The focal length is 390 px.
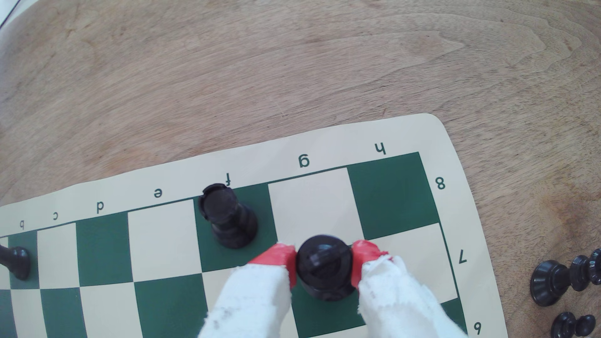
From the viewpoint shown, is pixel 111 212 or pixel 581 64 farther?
pixel 581 64

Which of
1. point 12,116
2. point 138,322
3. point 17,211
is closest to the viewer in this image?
point 138,322

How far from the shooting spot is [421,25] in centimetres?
22.2

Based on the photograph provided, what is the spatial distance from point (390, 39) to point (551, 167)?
4.88 inches

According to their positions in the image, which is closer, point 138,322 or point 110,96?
point 138,322

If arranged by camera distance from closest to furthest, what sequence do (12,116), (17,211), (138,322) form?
(138,322), (17,211), (12,116)

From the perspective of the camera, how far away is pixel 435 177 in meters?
0.181

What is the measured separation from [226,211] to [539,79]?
0.209m

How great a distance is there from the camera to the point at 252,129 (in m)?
0.193

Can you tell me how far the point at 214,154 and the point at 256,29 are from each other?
0.088 meters

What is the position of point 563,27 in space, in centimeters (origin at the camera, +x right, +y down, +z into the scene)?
(21.0, -12.7, 23.3)

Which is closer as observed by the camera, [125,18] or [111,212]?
[111,212]

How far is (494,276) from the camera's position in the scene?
16.2cm

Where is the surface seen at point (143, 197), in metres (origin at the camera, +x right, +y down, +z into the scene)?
(-0.087, 0.010, 0.178)

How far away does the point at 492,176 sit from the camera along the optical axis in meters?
0.182

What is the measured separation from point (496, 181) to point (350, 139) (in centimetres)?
8.0

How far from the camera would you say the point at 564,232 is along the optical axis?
0.554 ft

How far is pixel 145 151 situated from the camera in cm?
18.9

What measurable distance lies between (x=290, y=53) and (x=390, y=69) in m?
0.057

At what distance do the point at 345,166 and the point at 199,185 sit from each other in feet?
0.231

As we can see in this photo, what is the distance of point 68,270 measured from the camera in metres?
0.162

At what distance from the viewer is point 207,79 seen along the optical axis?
206 millimetres

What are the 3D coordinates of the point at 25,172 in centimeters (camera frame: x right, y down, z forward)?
(-19.6, -0.3, 18.6)
